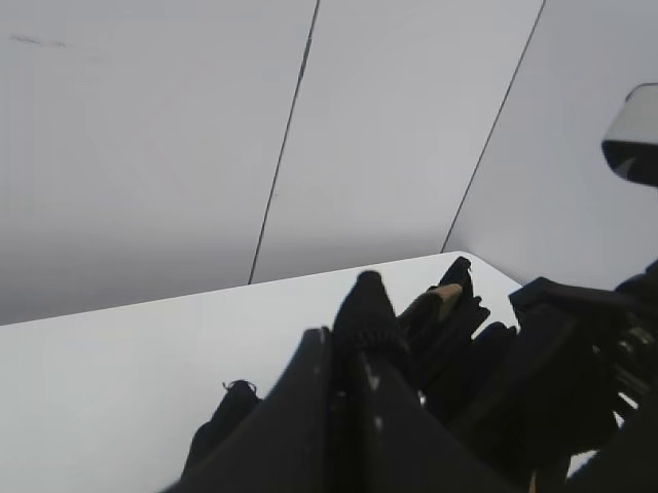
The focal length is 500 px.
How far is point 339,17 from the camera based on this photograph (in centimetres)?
59.2

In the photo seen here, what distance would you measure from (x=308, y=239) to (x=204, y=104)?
0.882 feet

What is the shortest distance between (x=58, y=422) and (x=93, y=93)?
0.289 m

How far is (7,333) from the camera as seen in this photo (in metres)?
0.431

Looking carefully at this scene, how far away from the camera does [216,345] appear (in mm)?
483

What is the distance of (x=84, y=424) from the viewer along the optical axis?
37.1 cm

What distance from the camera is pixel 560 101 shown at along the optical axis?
0.773 metres

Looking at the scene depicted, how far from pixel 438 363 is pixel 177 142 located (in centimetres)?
39.4

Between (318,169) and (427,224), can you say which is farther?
(427,224)

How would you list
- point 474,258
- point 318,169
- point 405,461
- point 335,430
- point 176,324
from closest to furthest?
point 405,461
point 335,430
point 176,324
point 318,169
point 474,258

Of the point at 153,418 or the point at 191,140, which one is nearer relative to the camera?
the point at 153,418

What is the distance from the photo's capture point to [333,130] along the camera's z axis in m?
0.669

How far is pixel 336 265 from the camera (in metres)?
0.807

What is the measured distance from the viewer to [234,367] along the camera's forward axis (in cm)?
46.3

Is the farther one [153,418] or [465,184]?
[465,184]

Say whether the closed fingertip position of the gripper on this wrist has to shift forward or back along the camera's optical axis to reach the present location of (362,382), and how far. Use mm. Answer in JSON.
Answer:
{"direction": "back", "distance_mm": 28}

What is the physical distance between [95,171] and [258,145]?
0.185m

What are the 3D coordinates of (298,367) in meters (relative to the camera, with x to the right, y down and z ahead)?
(-0.006, 0.026, 0.097)

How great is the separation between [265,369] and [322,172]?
1.017 feet

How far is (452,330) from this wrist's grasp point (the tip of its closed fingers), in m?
0.178

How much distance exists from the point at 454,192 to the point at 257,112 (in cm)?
44.5

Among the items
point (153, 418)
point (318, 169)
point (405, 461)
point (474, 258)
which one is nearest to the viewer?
point (405, 461)

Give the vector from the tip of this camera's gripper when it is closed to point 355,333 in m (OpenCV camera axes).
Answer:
(0.003, -0.011, -0.015)

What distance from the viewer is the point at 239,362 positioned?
470mm

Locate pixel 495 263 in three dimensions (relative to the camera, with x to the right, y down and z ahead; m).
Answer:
(0.287, 0.055, 0.890)

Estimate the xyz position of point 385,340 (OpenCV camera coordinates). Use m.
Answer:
(0.011, 0.022, 0.103)

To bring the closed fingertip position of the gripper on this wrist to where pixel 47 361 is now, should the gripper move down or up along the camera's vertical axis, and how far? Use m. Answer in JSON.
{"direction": "down", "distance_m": 0.073}
